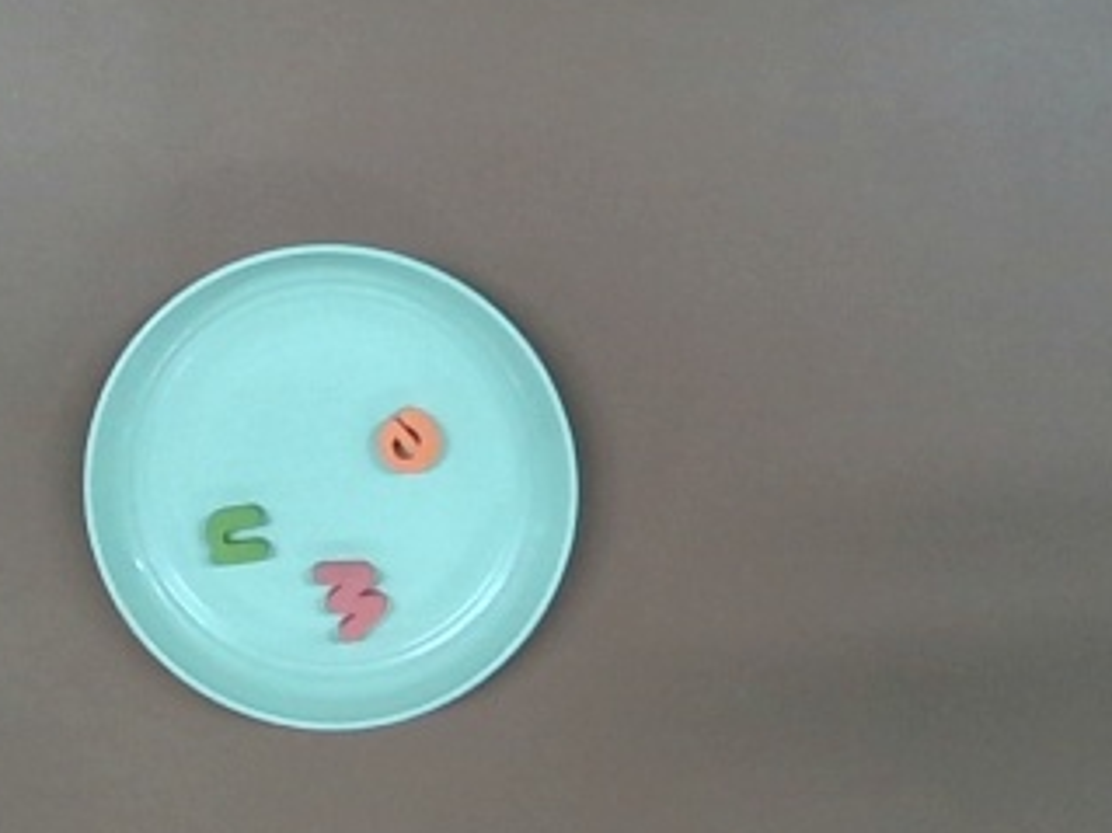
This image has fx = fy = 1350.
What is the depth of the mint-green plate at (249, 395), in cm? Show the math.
Physical size ≈ 19.9 cm
Edge pixels: (85, 486), (576, 486)
Apparent size = 576 - 85 = 491 px
Depth = focal length · physical size / apparent size = 1350 · 19.9 / 491 = 54.7 cm
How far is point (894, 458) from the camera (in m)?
0.561
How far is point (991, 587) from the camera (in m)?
0.568
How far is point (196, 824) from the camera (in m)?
0.593
